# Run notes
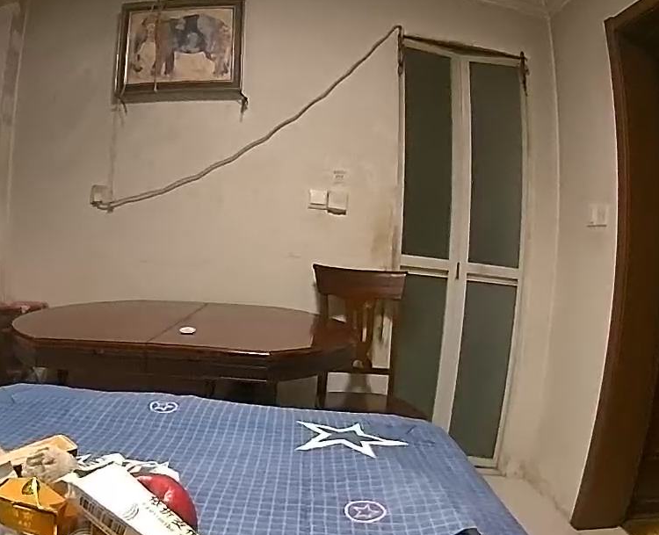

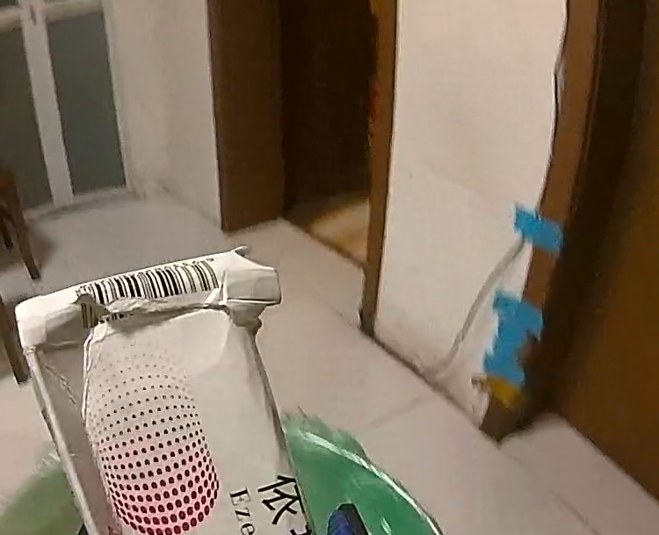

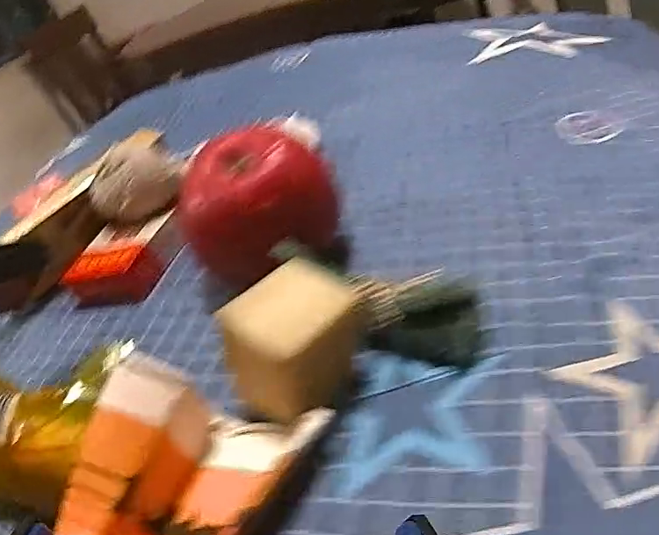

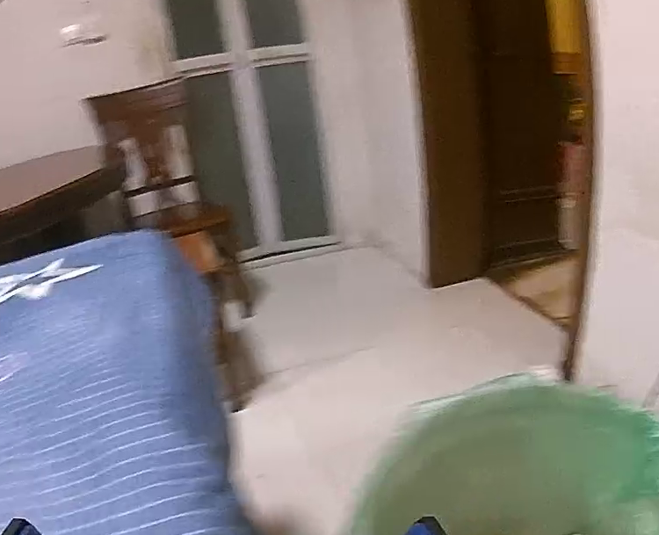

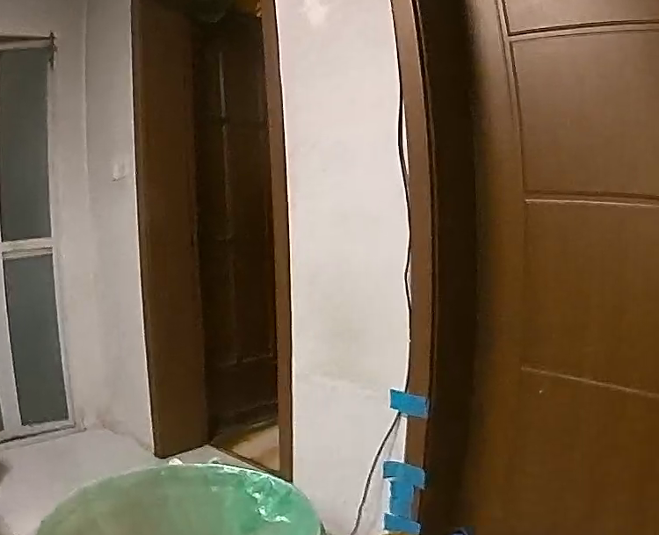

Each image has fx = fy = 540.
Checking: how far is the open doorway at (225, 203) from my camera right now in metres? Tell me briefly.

It's roughly 2.55 meters from the lens.

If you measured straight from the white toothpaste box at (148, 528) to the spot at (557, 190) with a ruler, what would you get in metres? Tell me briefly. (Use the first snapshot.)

Roughly 2.66 meters.

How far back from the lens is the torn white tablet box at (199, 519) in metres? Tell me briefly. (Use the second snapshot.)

The torn white tablet box at (199, 519) sits about 0.09 meters away.

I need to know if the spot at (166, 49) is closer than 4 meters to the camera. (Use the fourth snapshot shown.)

Yes

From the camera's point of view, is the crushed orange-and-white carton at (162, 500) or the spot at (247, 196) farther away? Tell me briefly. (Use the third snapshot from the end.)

The spot at (247, 196) is further away.

